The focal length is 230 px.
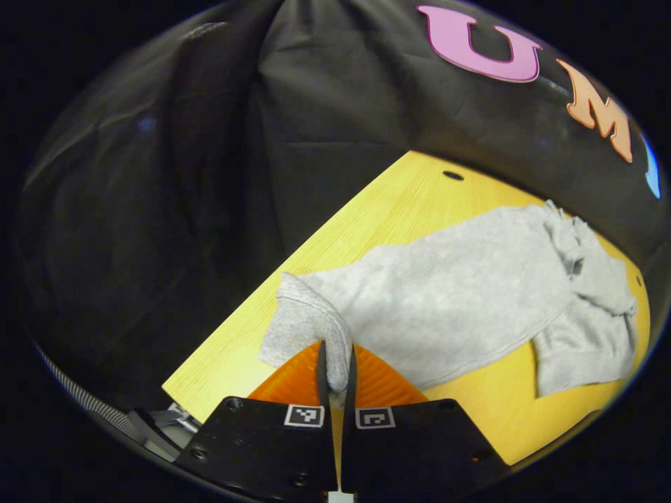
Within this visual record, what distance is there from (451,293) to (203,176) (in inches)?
18.71

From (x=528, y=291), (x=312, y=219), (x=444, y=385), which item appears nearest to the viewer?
(x=444, y=385)

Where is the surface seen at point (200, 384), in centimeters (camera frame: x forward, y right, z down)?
(12.0, -10.6, 11.6)

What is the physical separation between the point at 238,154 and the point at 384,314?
506 mm

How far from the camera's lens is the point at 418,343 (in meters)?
0.15

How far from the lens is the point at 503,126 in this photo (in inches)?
13.35

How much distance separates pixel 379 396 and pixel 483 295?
0.17 metres

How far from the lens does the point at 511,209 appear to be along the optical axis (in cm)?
29.8

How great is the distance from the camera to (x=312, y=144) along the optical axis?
53.5cm

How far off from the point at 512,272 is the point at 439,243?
105 mm

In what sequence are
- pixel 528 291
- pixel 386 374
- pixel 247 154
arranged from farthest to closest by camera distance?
pixel 247 154 → pixel 528 291 → pixel 386 374

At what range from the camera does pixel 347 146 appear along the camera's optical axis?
53.5 centimetres

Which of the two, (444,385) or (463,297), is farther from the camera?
(463,297)

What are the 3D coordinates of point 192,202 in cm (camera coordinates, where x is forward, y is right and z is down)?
(37.1, -28.5, -11.1)

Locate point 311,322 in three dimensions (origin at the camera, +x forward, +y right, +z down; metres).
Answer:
(0.155, -0.018, 0.059)

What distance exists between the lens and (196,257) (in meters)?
0.42

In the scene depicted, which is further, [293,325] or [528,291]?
[528,291]

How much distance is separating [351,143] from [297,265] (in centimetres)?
46.5

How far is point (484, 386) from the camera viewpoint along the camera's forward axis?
4.63 inches

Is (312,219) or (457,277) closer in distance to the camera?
(457,277)

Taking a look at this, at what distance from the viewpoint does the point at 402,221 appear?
0.905 feet

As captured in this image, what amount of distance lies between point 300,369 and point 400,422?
0.06 m

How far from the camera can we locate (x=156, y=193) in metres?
0.28
